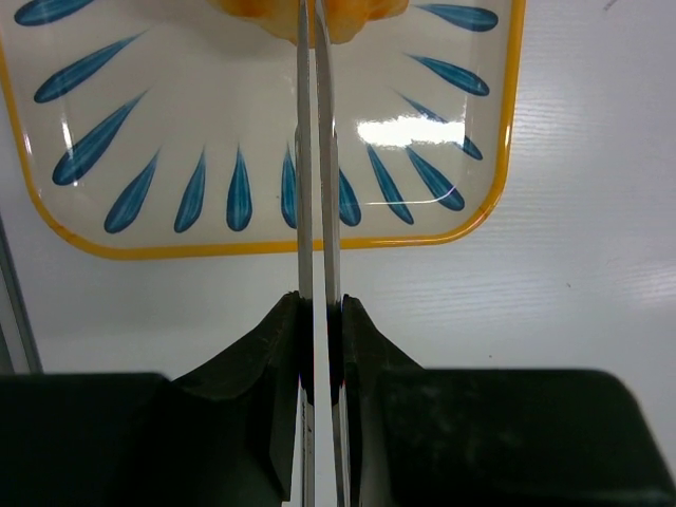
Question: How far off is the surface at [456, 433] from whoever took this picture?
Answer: 3.1 cm

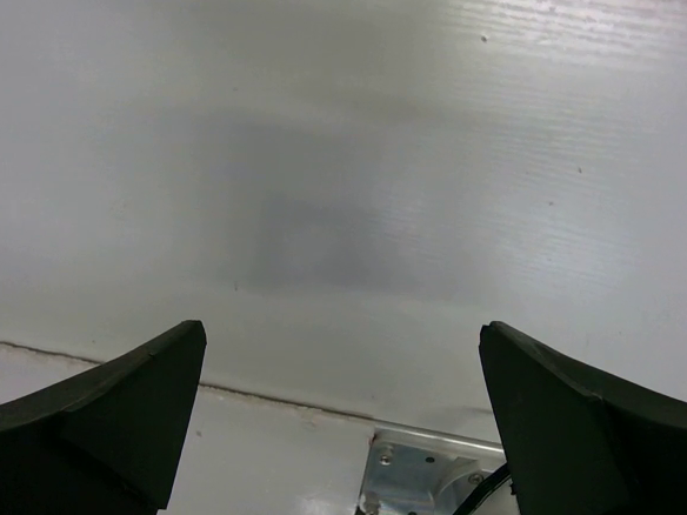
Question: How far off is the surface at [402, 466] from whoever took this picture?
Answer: 30.2 cm

